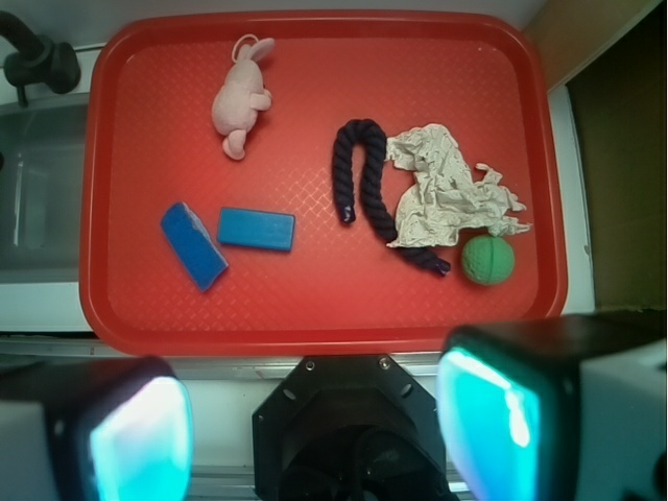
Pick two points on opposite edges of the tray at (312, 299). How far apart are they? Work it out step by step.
True size ≈ 40.9 cm
Opposite edges: (83, 189), (556, 176)
Size in the image = √((556 - 83)² + (189 - 176)²) = 473 px
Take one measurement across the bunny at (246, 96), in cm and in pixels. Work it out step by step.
True size ≈ 4.3 cm
Opposite edges: (221, 87), (270, 105)
Size in the image = √((270 - 221)² + (105 - 87)²) = 52 px
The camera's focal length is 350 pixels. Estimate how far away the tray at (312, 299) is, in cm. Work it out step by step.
Depth = focal length · true size / size in the image = 350 · 40.9 / 473 = 30.3 cm
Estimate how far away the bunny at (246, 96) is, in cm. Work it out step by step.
Depth = focal length · true size / size in the image = 350 · 4.3 / 52 = 28.9 cm
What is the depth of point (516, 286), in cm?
29.5
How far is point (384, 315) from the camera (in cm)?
28.9
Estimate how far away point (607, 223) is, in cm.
28.7
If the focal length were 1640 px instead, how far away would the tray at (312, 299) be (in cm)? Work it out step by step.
Depth = focal length · true size / size in the image = 1640 · 40.9 / 473 = 141.8 cm
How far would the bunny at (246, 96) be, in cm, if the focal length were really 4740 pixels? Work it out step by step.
Depth = focal length · true size / size in the image = 4740 · 4.3 / 52 = 392.0 cm
